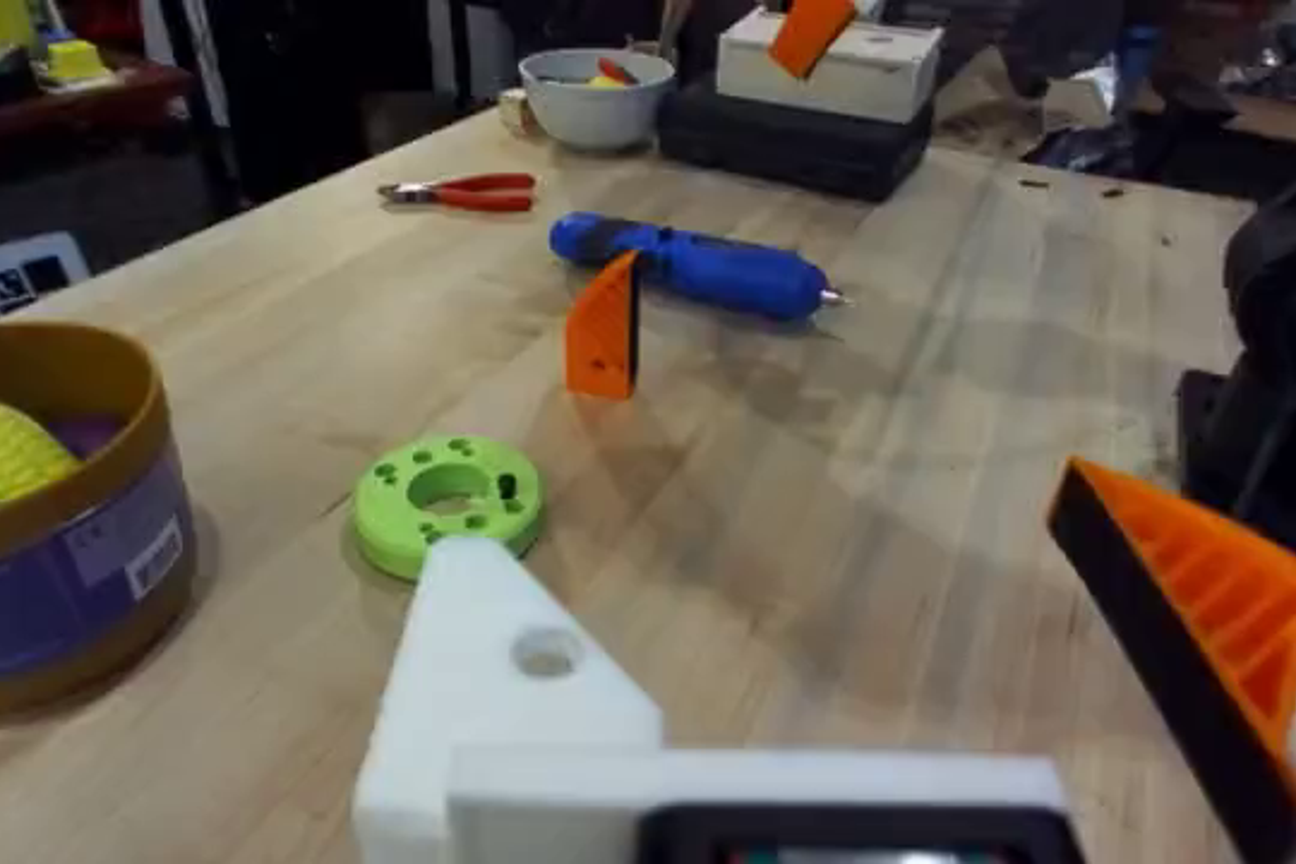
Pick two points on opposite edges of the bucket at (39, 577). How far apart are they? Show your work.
Physical size ≈ 15.7 cm
Edge pixels: (45, 322), (45, 699)
Size in pixels = 699 - 322 = 377 px
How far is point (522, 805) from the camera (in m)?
0.10
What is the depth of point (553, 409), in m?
0.51
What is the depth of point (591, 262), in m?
0.65
